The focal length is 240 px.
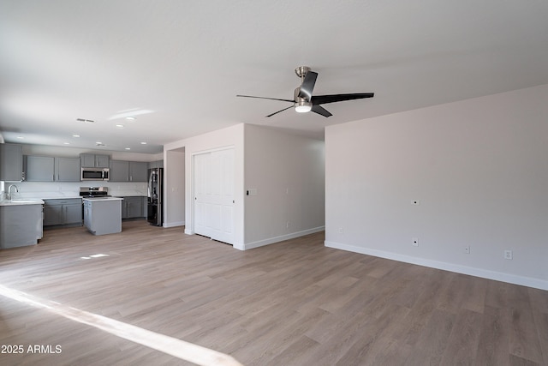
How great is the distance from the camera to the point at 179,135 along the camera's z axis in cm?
608

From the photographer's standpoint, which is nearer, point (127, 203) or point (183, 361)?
point (183, 361)

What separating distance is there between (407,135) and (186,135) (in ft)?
15.9

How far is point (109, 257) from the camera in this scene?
4.38m

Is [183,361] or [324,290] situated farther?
[324,290]

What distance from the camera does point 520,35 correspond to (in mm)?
1989

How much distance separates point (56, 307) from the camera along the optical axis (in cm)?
262

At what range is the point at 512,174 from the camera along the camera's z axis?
3260 millimetres

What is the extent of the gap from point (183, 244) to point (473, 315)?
4883 mm

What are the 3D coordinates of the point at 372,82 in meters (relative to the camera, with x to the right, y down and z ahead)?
(1.16, -1.19, 2.90)

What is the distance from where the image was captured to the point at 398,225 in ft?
13.8

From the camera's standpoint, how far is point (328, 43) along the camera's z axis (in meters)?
2.07

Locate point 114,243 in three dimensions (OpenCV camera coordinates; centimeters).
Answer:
(-355, 133, 544)

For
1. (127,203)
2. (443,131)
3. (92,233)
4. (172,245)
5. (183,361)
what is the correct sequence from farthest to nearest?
1. (127,203)
2. (92,233)
3. (172,245)
4. (443,131)
5. (183,361)

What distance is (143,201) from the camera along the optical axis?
351 inches

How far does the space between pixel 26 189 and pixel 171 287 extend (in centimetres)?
732

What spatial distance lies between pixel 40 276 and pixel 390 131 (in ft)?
19.2

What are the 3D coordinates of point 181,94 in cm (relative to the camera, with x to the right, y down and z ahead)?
(-124, -118, 327)

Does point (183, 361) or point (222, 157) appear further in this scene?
point (222, 157)

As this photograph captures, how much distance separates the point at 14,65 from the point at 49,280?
2.70m

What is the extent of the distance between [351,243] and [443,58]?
340cm

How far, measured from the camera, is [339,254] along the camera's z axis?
458 cm

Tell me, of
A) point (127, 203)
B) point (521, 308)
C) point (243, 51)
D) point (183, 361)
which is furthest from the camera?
point (127, 203)
